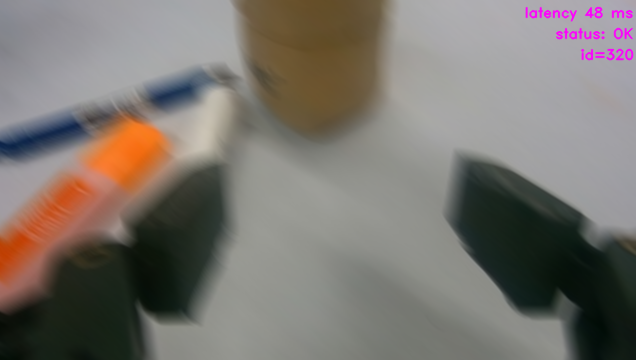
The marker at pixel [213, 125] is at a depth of 0.16 m.
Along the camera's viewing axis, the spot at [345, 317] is 0.13 m out.
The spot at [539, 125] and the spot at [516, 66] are 0.05 m apart.
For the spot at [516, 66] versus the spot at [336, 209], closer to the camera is the spot at [336, 209].
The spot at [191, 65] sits 0.24 m from the camera.
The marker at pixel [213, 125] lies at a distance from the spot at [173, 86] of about 0.06 m.
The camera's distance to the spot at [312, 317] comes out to 0.13 m.
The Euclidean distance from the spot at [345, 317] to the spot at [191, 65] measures 0.20 m.
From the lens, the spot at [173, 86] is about 0.20 m away.
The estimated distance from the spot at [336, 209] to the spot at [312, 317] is 0.05 m.
